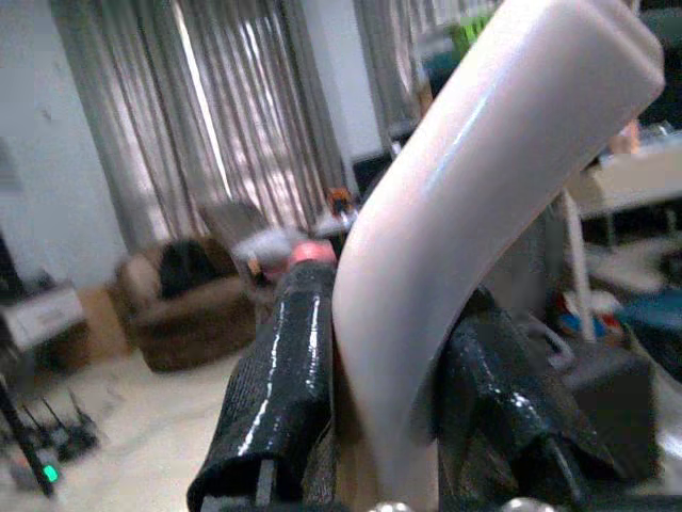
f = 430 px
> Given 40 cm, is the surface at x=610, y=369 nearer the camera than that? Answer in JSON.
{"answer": false}
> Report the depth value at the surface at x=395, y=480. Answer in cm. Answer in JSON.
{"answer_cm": 7.5}
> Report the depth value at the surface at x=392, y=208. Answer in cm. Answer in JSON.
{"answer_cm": 6.6}
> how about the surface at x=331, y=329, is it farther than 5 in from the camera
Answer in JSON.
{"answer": false}
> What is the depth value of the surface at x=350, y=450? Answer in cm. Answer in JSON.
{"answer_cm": 7.4}
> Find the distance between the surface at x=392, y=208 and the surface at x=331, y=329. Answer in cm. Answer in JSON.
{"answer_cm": 2.2}
